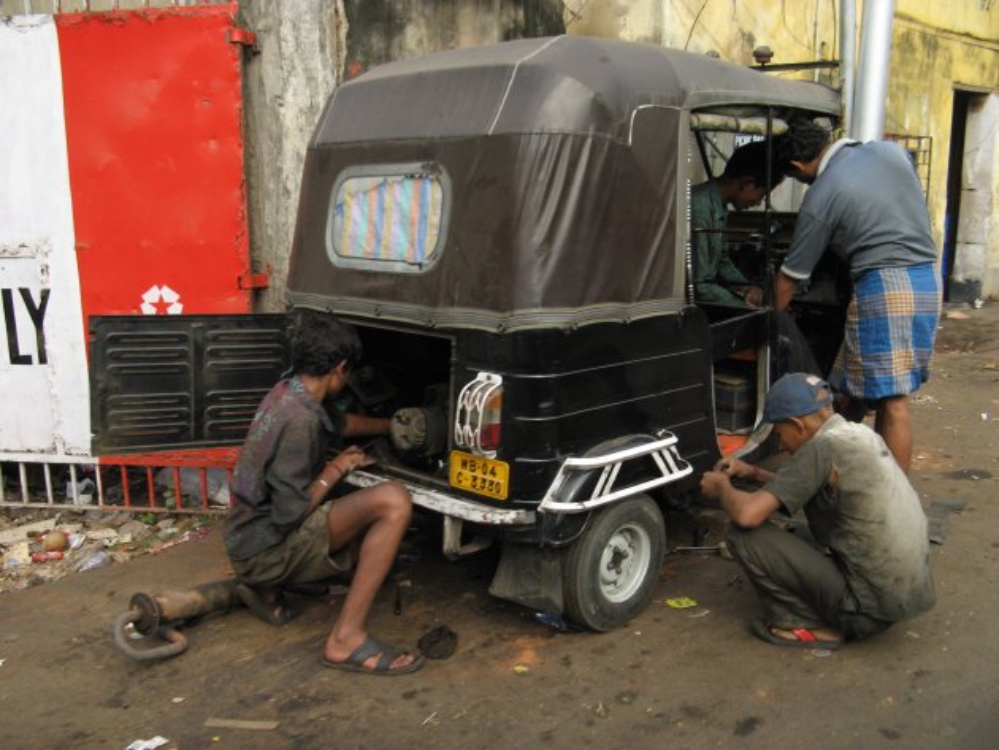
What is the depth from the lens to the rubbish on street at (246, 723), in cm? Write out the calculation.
Edge pixels: (203, 723), (278, 725)
Actual span across the line of sight: about 26.3 cm
Span in the image = sqrt((278 - 203)^2 + (725 - 723)^2) = 75 px
Focal length: about 890 px
Distance from the camera = focal length * actual span / span in the image = 890 * 26.3 / 75 = 312.1 cm
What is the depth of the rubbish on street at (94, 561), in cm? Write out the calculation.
Edge pixels: (76, 568), (112, 554)
Actual span across the line of sight: about 20.5 cm
Span in the image = sqrt((112 - 76)^2 + (568 - 554)^2) = 39 px
Distance from the camera = focal length * actual span / span in the image = 890 * 20.5 / 39 = 467.8 cm
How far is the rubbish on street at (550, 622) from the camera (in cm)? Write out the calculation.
Edge pixels: (533, 617), (567, 625)
Actual span across the line of sight: about 14.6 cm
Span in the image = sqrt((567 - 533)^2 + (625 - 617)^2) = 35 px
Distance from the camera = focal length * actual span / span in the image = 890 * 14.6 / 35 = 371.3 cm
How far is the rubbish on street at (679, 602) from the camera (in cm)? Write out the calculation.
Edge pixels: (666, 604), (696, 601)
Actual span across the line of sight: about 13.6 cm
Span in the image = sqrt((696 - 666)^2 + (604 - 601)^2) = 30 px
Distance from the camera = focal length * actual span / span in the image = 890 * 13.6 / 30 = 403.5 cm
